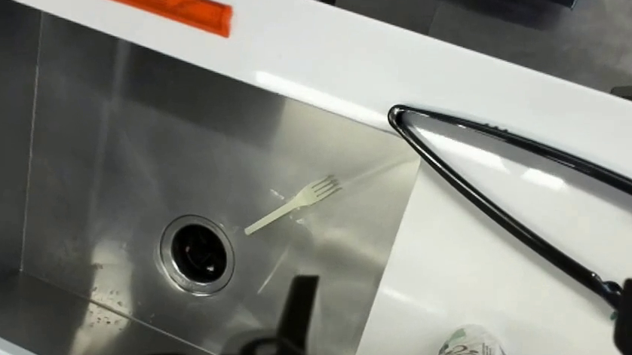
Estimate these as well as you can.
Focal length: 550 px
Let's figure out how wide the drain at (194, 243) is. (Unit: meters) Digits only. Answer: 0.118
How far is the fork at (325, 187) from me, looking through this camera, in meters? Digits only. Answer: 0.705
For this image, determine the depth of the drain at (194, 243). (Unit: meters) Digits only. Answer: 0.791
